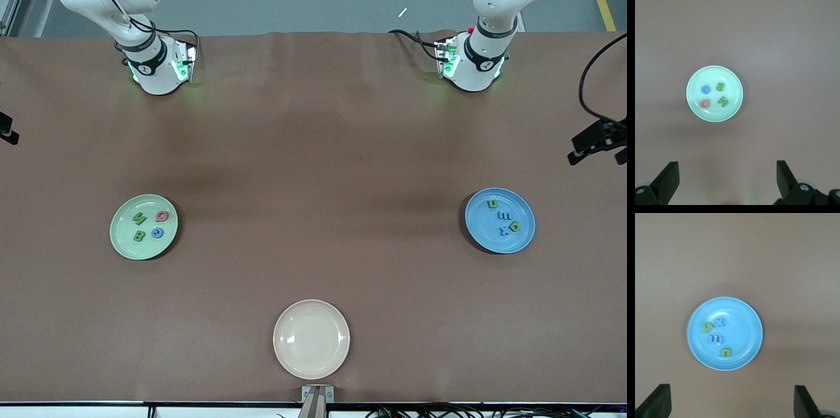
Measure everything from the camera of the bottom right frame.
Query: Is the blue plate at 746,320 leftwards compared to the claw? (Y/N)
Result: N.
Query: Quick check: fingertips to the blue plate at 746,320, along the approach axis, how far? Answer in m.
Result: 0.420 m.
